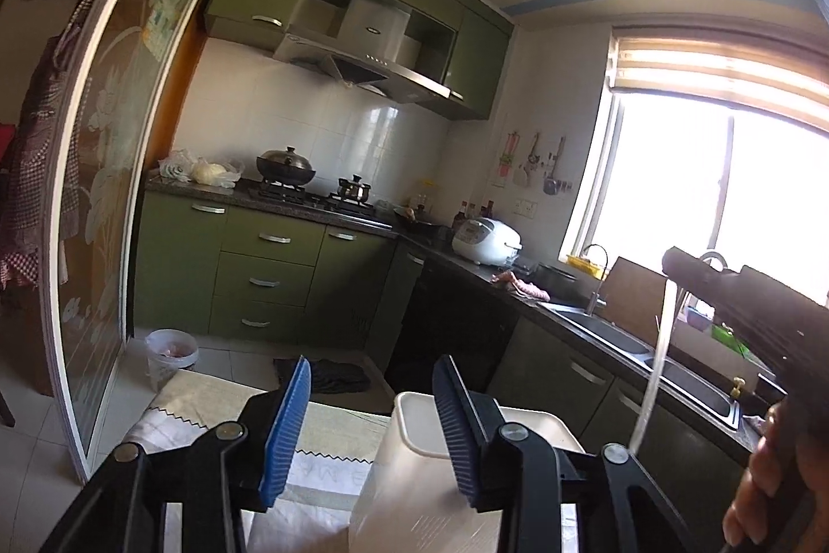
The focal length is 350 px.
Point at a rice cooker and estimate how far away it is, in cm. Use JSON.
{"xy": [482, 240], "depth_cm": 150.7}
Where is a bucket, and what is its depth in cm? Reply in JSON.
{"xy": [171, 349], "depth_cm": 131.9}
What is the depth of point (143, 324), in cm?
146.2
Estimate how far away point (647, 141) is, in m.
1.229
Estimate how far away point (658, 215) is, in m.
1.183
